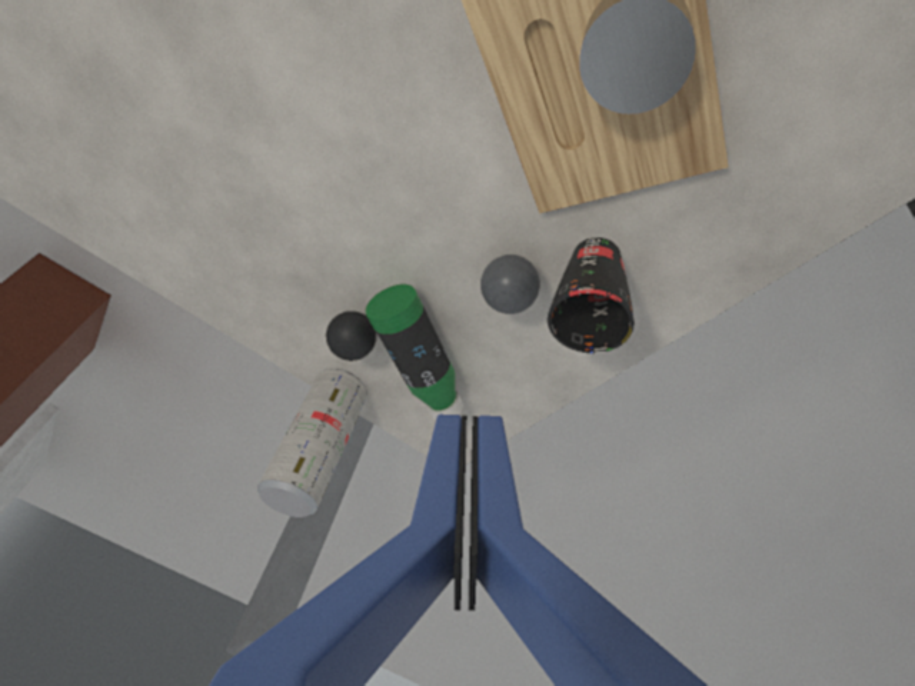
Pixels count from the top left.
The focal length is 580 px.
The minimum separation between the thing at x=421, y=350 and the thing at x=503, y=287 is 55 mm.
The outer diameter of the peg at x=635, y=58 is 54 mm.
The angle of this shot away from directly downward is 46°.
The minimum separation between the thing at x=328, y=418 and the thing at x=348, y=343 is 50 mm.
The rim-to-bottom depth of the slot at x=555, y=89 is 6 mm.
